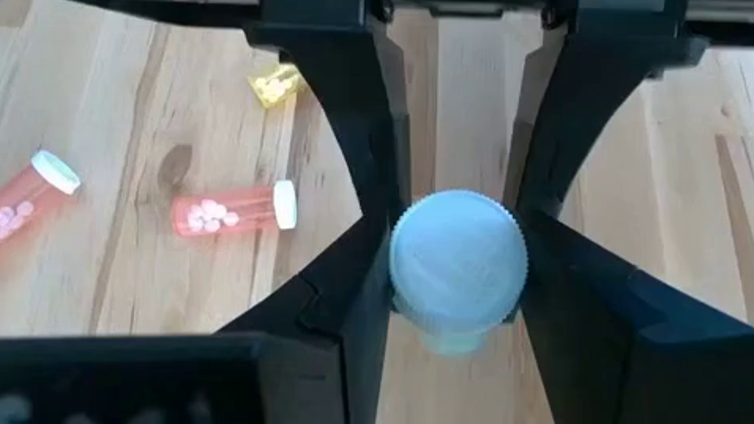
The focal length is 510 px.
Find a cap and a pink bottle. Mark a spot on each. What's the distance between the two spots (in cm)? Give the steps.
Cap: at (284, 194), depth ≈ 27.9 cm
Pink bottle: at (43, 186), depth ≈ 28.6 cm
Gap across the image ≈ 13.9 cm
Depth gap = 28.6 - 27.9 = 0.7 cm
Total distance = √(gap across the image² + depth gap²) = √(13.9² + 0.7²) = 13.9 cm
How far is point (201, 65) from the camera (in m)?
0.322
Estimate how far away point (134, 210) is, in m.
0.287
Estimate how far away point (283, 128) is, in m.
0.309
